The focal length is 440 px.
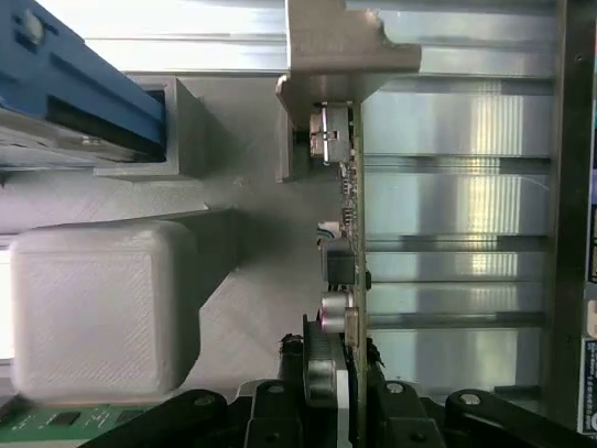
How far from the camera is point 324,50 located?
89 mm

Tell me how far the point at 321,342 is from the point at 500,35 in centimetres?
17.8

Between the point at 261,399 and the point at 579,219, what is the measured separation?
0.177m

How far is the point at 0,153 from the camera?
0.477ft

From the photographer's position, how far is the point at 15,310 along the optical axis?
0.230 ft

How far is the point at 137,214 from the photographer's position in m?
0.208

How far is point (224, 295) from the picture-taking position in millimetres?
212

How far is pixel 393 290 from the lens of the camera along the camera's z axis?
219mm

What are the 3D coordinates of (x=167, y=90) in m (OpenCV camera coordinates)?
(-0.050, -0.051, 0.168)

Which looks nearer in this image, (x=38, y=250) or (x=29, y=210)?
(x=38, y=250)

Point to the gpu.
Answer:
[350, 218]

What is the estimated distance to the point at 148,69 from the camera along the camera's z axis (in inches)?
8.28

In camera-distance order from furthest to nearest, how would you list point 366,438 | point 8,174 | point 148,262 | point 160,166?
point 8,174
point 160,166
point 366,438
point 148,262

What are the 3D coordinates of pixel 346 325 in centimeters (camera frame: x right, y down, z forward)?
(1.4, 2.9, 12.4)

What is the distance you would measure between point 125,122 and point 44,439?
14.7 centimetres

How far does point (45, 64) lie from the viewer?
8.9 centimetres

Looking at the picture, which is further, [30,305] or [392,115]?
[392,115]

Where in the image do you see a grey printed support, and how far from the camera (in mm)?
[107,309], 70 mm
